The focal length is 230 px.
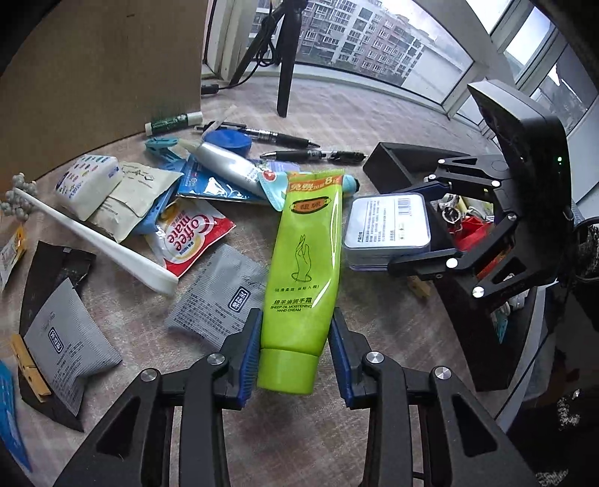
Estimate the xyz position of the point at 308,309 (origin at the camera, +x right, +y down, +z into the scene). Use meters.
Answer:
(0.006, 0.026, 0.106)

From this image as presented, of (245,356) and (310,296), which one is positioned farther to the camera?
(310,296)

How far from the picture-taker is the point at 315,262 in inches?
4.78

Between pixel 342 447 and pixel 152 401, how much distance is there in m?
0.149

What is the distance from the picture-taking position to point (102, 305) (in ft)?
0.399

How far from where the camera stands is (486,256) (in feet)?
0.358

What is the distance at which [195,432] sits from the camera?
43 mm

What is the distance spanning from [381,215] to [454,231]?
11.9cm

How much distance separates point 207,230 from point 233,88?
0.272 m

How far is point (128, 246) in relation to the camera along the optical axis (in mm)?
145

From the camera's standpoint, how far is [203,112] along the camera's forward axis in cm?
23.7

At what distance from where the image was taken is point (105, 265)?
134mm

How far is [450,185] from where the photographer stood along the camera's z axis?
0.533ft

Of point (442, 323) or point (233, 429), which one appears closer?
point (233, 429)

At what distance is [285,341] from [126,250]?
0.122 metres

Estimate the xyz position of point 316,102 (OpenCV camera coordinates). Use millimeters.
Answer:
(34, -258, 327)

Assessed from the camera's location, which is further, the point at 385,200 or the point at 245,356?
the point at 385,200

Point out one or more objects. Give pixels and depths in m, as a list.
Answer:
- green hand cream tube (307,255): 0.126 m
- container (397,165): 0.221 m
- tin (387,229): 0.164 m
- silver tube (224,165): 0.171 m
- tripod (284,75): 0.232 m
- Coffee mate sachet (191,236): 0.162 m
